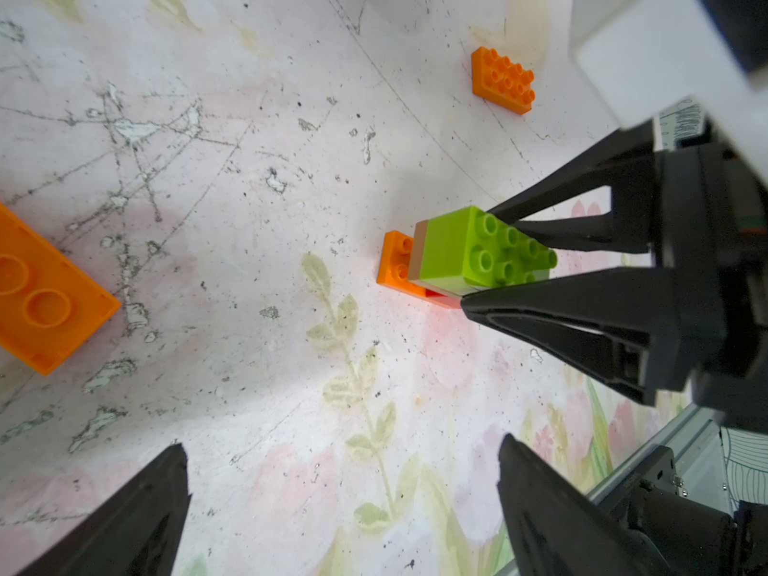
As seen from the camera, a string stretched from the green brick @ x=454, y=244 to the gripper would run in which direction, right or left?
=> Left
From the wrist camera's view, if the gripper slides left, is it moving toward or away from the green brick @ x=454, y=244?
=> Away from
